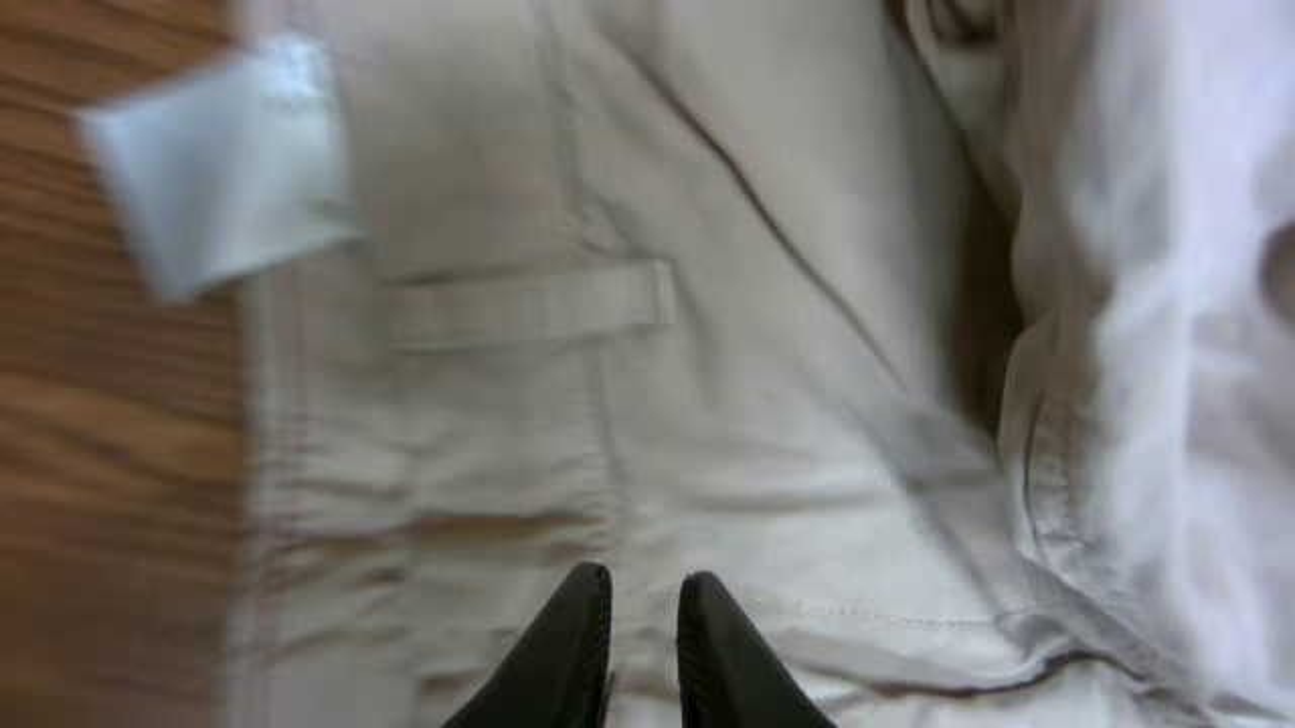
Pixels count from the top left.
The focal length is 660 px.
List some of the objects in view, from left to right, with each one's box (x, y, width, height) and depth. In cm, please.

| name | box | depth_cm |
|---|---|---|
| white tag | [81, 34, 279, 265] | 12.5 |
| beige cloth garment | [227, 0, 1068, 728] | 14.3 |

